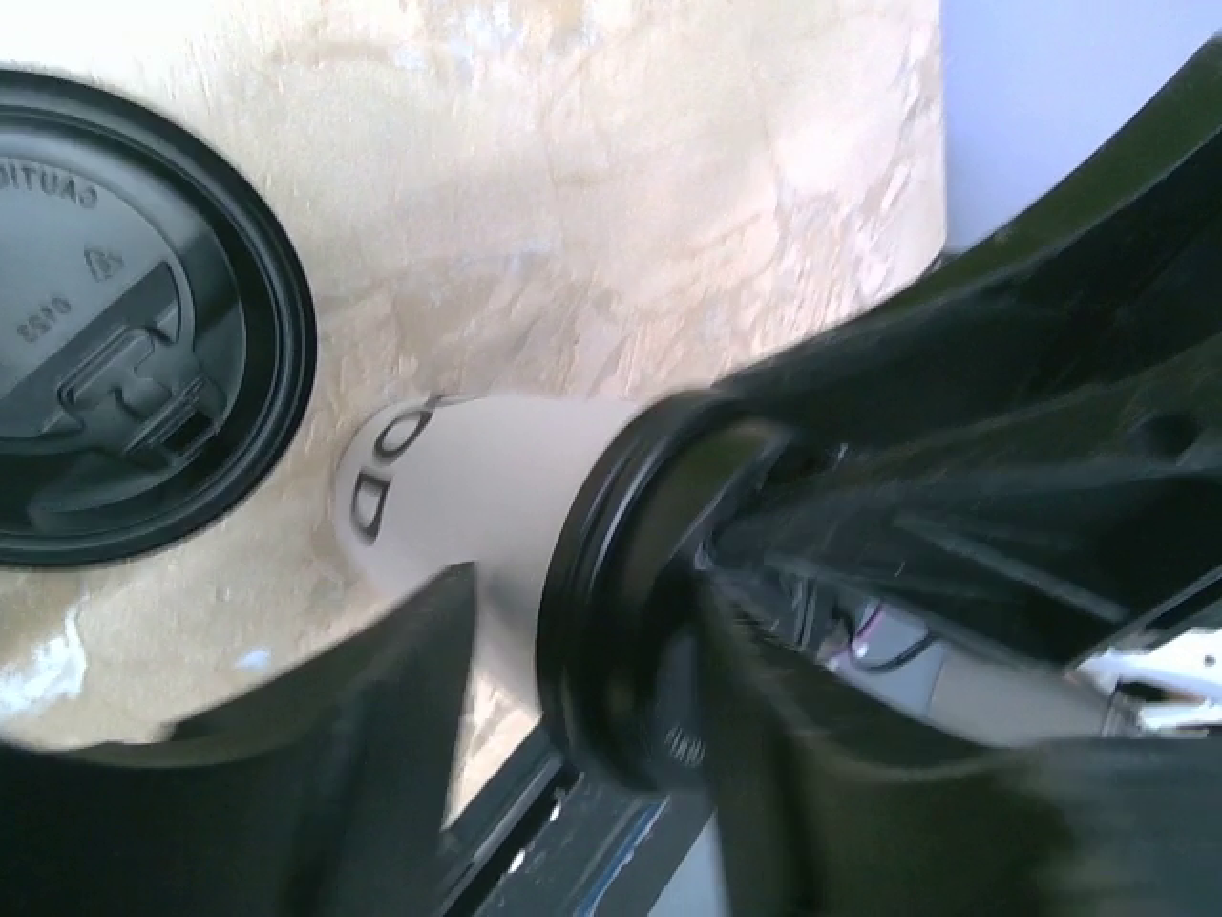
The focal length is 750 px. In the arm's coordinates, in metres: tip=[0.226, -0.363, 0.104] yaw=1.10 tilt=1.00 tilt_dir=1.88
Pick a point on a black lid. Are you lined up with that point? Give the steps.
Black lid: pixel (159, 342)
Spot straight below the gripper: (582, 587)
Error right in the picture ≈ -0.044 m
Error up in the picture ≈ 0.046 m
Picture right, in the arm's axes = (cos(yaw), sin(yaw)) = (cos(1.10), sin(1.10)) = (0.454, 0.891)
Picture up, in the arm's axes = (-sin(yaw), cos(yaw)) = (-0.891, 0.454)
Move = error right × picture right + error up × picture up = -0.044 × (0.454, 0.891) + 0.046 × (-0.891, 0.454) = (-0.061, -0.018) m
Target = tip + move = (0.226, -0.363) + (-0.061, -0.018) = (0.165, -0.381) m
Distance to move = √((-0.061)² + (-0.018)²) = 0.064 m
Lined up (within 0.02 m)? 0.064 ≥ 0.02, so no
